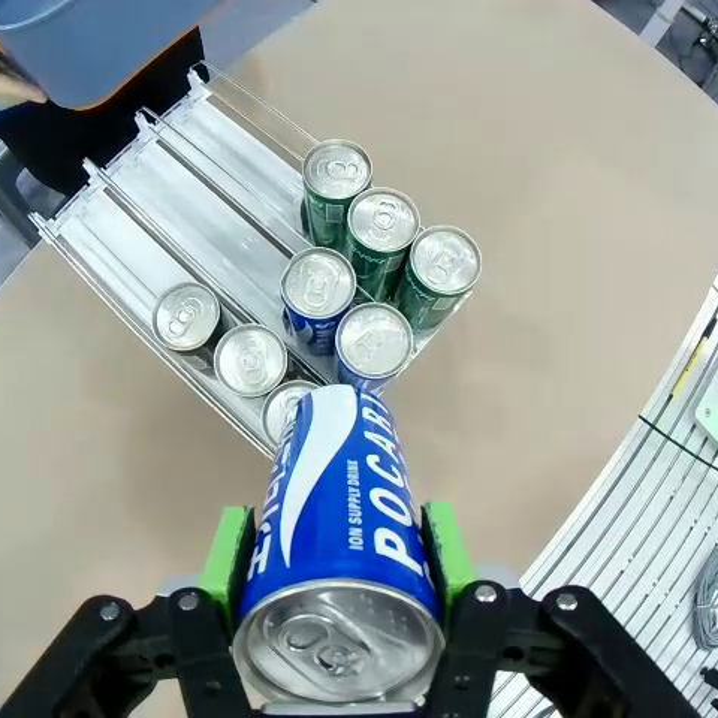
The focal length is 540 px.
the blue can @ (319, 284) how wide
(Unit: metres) 0.048 m
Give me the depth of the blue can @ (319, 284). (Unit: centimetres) 36.6 cm
